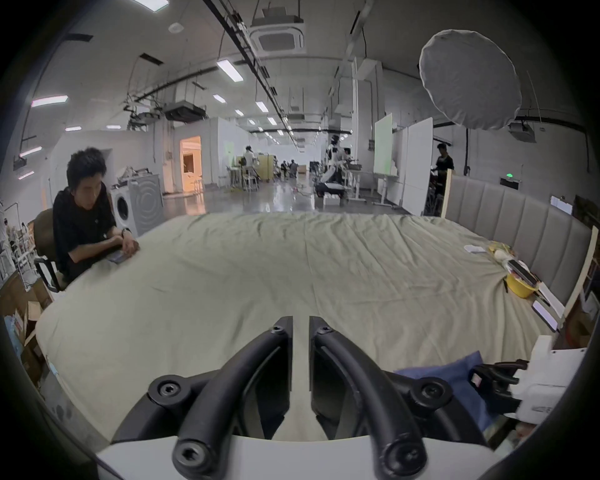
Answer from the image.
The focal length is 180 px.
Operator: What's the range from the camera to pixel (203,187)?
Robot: It's about 608.3cm away.
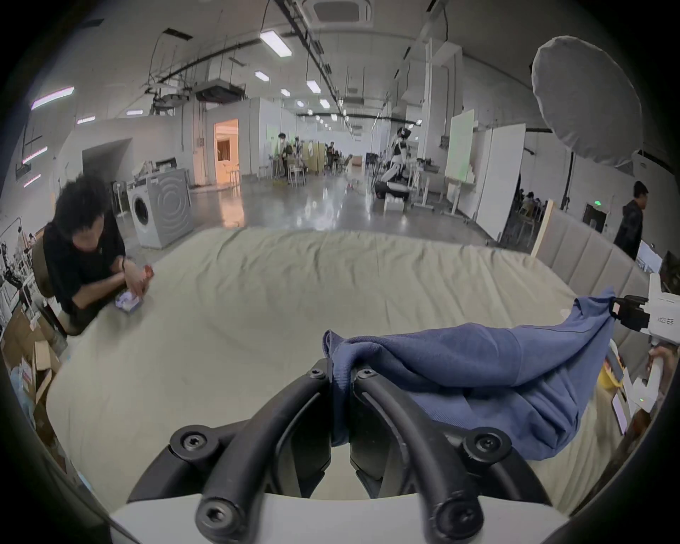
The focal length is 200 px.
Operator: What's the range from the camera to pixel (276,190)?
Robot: It's about 451.9cm away.
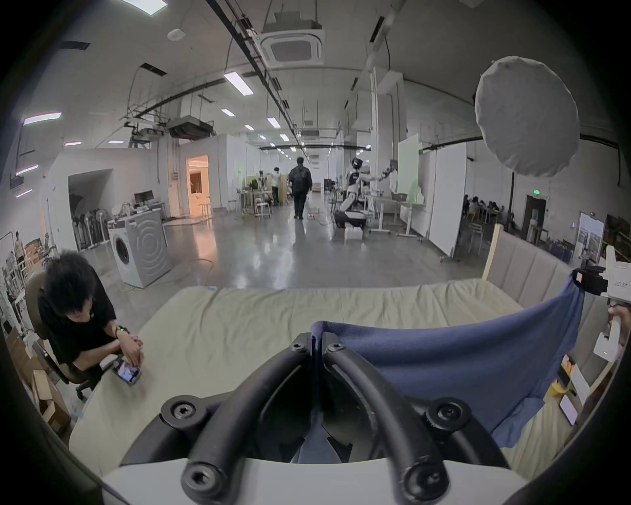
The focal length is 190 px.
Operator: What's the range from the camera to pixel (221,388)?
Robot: It's about 40.7cm away.
